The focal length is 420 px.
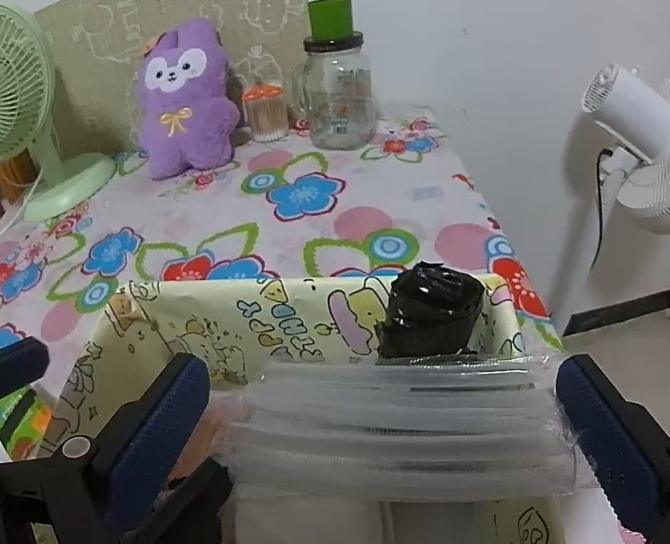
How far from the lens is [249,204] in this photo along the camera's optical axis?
43.7 cm

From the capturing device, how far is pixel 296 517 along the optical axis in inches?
6.25

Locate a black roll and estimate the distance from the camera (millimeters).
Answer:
[432,310], 152 millimeters

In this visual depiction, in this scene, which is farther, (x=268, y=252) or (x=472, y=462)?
(x=268, y=252)

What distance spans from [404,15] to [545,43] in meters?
0.238

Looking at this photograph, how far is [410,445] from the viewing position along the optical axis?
105 mm

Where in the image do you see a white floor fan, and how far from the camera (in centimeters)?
(657, 140), 44.9 centimeters

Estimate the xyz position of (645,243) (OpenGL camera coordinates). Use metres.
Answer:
(0.791, 0.058, -0.860)

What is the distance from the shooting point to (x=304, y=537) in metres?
0.153

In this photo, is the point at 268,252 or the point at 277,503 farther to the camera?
the point at 268,252

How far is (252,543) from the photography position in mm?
156

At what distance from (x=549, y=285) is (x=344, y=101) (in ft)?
2.326

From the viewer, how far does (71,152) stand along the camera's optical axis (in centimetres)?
62.4

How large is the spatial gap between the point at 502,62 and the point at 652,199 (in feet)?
1.044

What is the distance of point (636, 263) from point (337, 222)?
951 millimetres

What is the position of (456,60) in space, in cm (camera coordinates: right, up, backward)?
(18.0, 32.3, -56.2)

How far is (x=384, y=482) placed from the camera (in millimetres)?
100

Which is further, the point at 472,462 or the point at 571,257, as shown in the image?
the point at 571,257

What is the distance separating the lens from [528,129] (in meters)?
0.641
